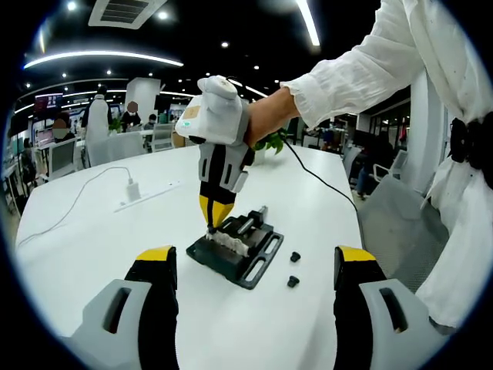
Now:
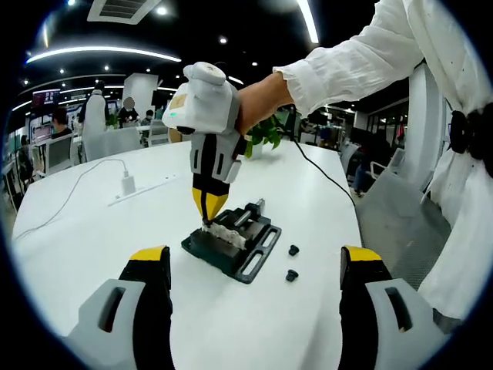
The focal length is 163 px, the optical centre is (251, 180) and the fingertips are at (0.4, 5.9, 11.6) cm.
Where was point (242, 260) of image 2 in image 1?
[245, 267]
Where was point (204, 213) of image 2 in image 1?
[210, 220]
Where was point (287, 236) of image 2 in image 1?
[289, 242]
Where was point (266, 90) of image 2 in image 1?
[274, 105]
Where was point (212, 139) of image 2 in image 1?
[221, 150]
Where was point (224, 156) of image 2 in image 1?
[232, 167]
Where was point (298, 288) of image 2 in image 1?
[298, 294]
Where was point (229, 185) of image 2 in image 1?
[235, 194]
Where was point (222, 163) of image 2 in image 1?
[230, 173]
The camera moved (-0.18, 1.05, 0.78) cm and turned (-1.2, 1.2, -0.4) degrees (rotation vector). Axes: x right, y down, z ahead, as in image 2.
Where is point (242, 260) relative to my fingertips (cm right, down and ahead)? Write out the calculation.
Match in image 1: (245, 267)
Lens distortion: small
Without the rotation = (245, 267) rotated by (1.2, -1.2, 0.4) degrees = (241, 263)
Parallax in y = 263 - 260 = 3 px, too small to triangulate
Estimated depth: about 22.8 cm
Right of the camera: about -1.5 cm
Down from the camera: about 12.3 cm
Offset = (right, down, depth) - fingertips = (-1.5, 12.3, 22.8) - (0.4, 5.9, 11.6) = (-1.9, 6.4, 11.2) cm
Between the fingers? no
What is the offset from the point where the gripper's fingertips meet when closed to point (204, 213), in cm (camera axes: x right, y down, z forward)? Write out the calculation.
Match in image 1: (210, 220)
Lens distortion: small
Without the rotation = (210, 220) rotated by (1.2, -1.2, 0.4) degrees = (206, 216)
Parallax in y = 216 - 213 = 3 px, too small to triangulate
Estimated depth: about 23.5 cm
Right of the camera: about -7.1 cm
Down from the camera: about 4.9 cm
Offset = (right, down, depth) - fingertips = (-7.1, 4.9, 23.5) - (0.4, 5.9, 11.6) = (-7.5, -1.0, 11.9) cm
Between the fingers? no
